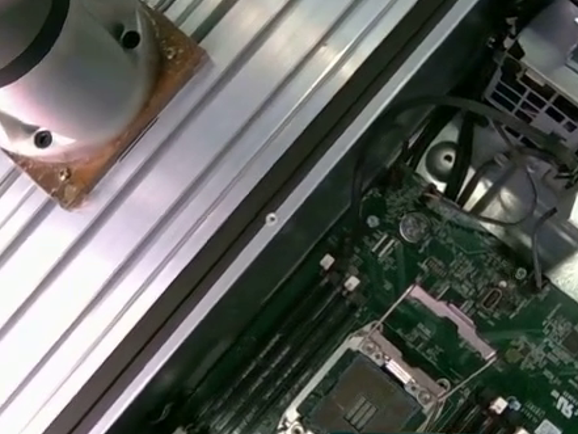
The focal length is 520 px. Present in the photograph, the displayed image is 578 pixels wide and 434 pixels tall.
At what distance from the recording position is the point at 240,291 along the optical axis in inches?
10.88

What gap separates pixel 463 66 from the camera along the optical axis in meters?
0.33

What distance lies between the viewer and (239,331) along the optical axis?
1.131 ft

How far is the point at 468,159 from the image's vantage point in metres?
0.35

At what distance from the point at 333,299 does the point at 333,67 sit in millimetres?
174

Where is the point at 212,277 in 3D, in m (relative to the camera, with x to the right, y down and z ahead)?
(-0.029, 0.023, 0.202)

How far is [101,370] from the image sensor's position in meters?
0.20

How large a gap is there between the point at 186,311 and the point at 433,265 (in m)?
0.19

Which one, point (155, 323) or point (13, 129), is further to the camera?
point (13, 129)

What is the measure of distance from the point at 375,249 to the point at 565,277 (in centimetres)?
12.8

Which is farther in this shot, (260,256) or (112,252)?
(112,252)

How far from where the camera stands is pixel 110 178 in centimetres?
40.3

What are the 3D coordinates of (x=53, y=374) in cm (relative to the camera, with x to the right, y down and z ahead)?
(-16.9, 11.4, 38.4)

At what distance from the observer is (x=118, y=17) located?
1.242ft

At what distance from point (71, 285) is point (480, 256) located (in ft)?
0.96

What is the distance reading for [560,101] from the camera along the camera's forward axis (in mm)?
271

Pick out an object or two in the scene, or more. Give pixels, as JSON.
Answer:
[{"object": "cpu cover", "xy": [450, 319]}]

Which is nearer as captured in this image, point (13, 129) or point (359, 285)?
point (359, 285)
